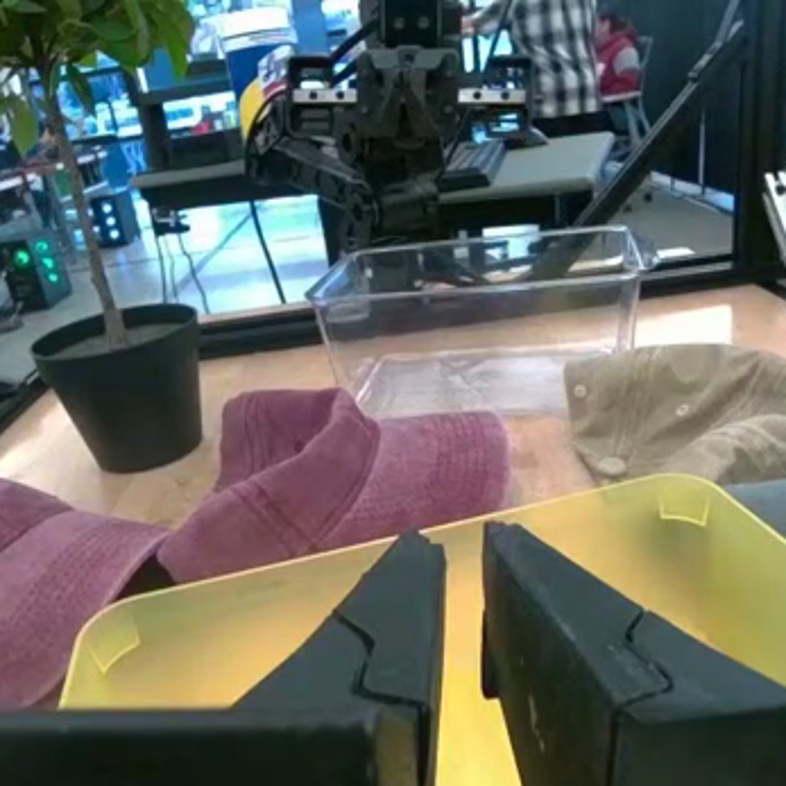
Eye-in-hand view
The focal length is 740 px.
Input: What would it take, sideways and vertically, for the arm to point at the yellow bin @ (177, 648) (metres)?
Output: left 0.097 meters, down 0.137 meters
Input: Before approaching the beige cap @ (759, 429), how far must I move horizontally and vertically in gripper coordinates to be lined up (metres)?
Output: right 0.174 meters, down 0.074 meters
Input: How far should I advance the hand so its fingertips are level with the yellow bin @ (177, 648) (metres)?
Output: 0.153 meters
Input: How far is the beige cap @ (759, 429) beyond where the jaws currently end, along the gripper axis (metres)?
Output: 0.242 meters
